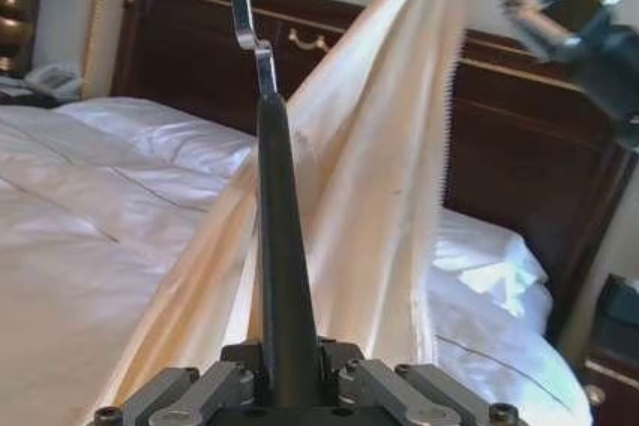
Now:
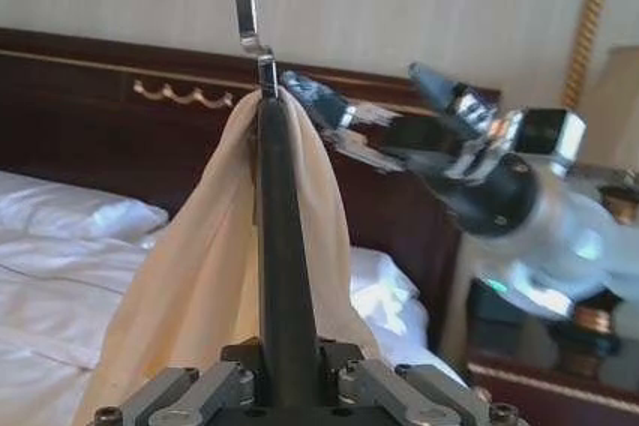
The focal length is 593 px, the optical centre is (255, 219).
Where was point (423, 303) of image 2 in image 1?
[550, 290]
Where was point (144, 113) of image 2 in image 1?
[295, 61]
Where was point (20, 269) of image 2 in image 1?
[164, 195]
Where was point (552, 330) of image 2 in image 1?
out of view
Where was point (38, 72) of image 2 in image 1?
[201, 13]
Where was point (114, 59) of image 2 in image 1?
[274, 5]
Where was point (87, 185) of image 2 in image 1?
[232, 125]
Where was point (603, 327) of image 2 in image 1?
out of view
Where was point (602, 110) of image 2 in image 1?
out of view
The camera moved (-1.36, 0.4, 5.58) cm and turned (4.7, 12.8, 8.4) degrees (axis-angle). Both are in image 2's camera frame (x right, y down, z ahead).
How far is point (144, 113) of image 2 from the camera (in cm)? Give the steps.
Same point in image 1: (295, 61)
Lens distortion: small
With the camera's turn undone = (295, 61) rotated by (-4.7, -12.8, -8.4) degrees = (143, 116)
Disparity in y = 116 - 113 = 3 px, too small to triangulate
Depth ≈ 201.8 cm
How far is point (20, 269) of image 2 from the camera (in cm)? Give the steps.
Same point in image 1: (164, 195)
Lens distortion: small
With the camera's turn undone = (164, 195) rotated by (-4.7, -12.8, -8.4) degrees = (22, 268)
Disparity in x = 22 - 20 = 2 px, too small to triangulate
Depth ≈ 119.1 cm
